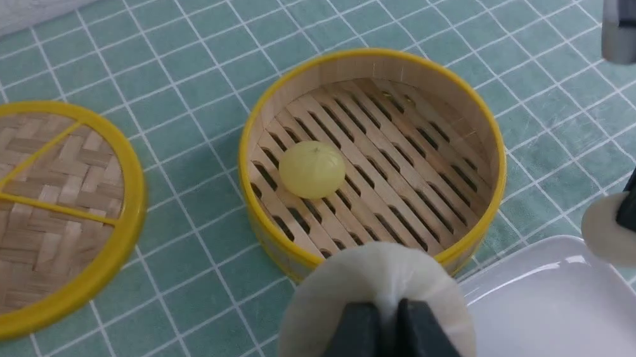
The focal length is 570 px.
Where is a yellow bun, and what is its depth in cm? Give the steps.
Position in the image: (311, 169)
Edges: (278, 170), (345, 170)
Size in pixels = 345 − 278 = 67 px
True size ≈ 5.7 cm
Depth = focal length × true size / size in pixels = 570 × 5.7 / 67 = 48.5 cm
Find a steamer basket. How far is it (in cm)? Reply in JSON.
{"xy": [369, 60], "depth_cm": 53.7}
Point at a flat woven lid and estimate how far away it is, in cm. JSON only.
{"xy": [27, 212], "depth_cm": 47.6}
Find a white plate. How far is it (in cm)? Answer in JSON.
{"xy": [560, 326], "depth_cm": 47.6}
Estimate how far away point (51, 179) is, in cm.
49.5
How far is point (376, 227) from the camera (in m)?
0.490
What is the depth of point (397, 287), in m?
0.116
